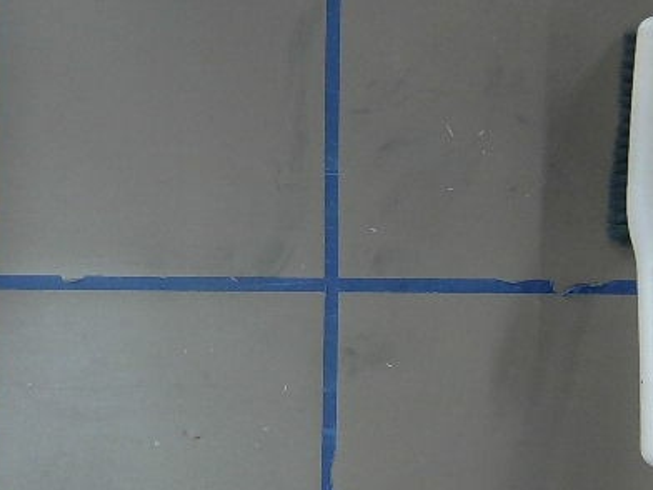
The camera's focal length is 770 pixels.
Prompt: From where this photo was taken, how far away is the spot at pixel 435,412? Report lengths in cm. Answer in JSON.
Response: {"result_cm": 53.9}

Prompt: So how far away from us is the spot at pixel 332,439 in this picture? Report lengths in cm. Answer in JSON.
Response: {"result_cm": 53.9}

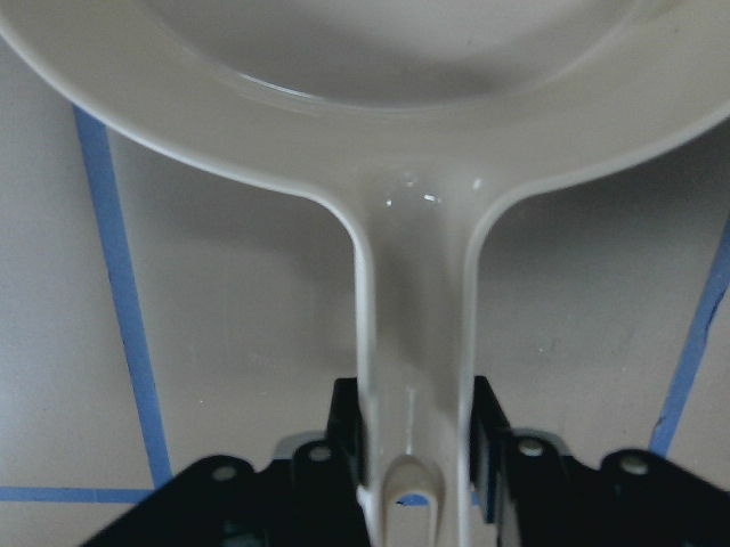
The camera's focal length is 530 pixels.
Prompt: From where this photo was taken, how far away is the spot at pixel 441,144? Report lengths in cm. Answer in JSON.
Response: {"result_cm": 16.6}

Prompt: So how far away from us is the spot at pixel 356,499 in this picture? Report lengths in cm. Answer in JSON.
Response: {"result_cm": 8.7}

